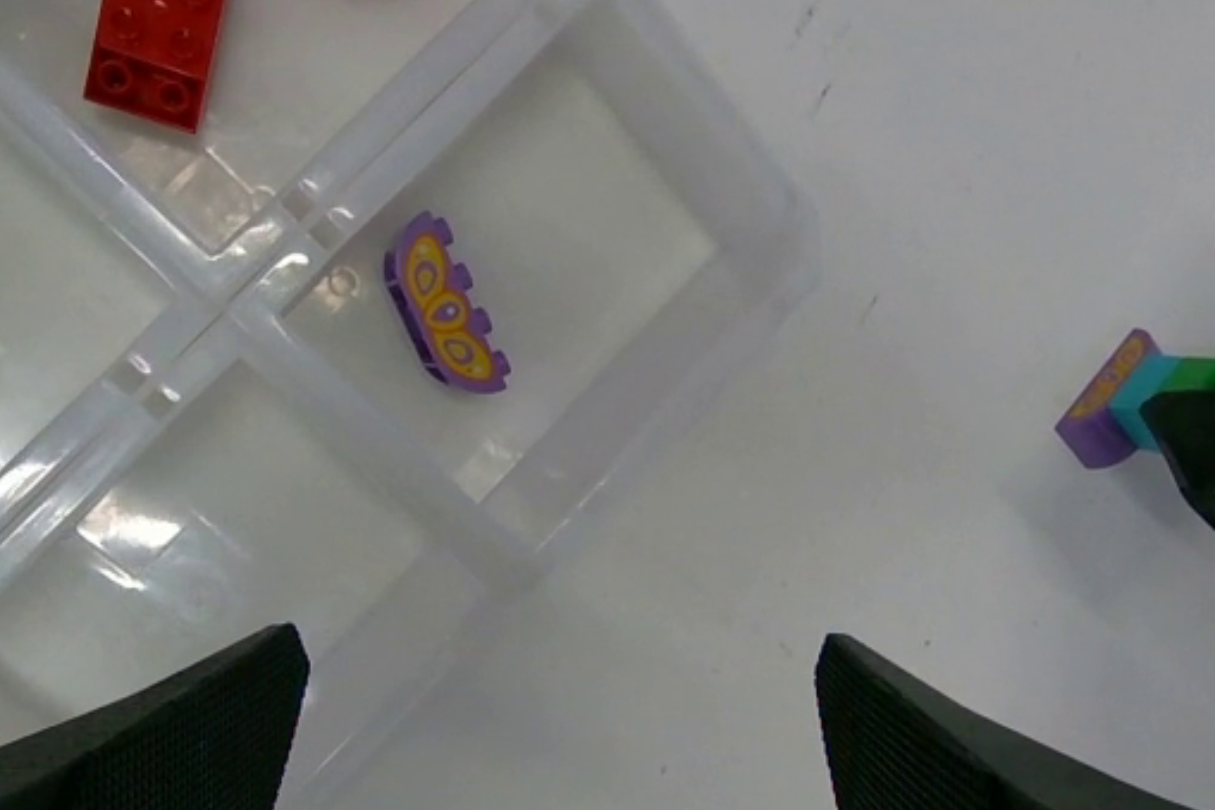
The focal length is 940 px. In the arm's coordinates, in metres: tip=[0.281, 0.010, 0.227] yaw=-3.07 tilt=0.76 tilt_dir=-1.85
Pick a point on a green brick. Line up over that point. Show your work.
Green brick: at (1199, 371)
Going straight down, the gripper lands at: (431, 508)
Offset right in the picture ≈ 0.331 m
Offset up in the picture ≈ 0.043 m
Picture right, in the arm's axes = (cos(yaw), sin(yaw)) = (cos(-3.07), sin(-3.07)) = (-0.997, -0.072)
Picture up, in the arm's axes = (-sin(yaw), cos(yaw)) = (0.072, -0.997)
Move = offset right * picture right + offset up * picture up = 0.331 * (-0.997, -0.072) + 0.043 * (0.072, -0.997) = (-0.327, -0.067) m
Target = tip + move = (0.281, 0.010) + (-0.327, -0.067) = (-0.046, -0.057) m
Distance to move = sqrt((-0.327)^2 + (-0.067)^2) = 0.334 m
Lined up to begin with (within 0.02 m)? 0.334 >= 0.02, so no
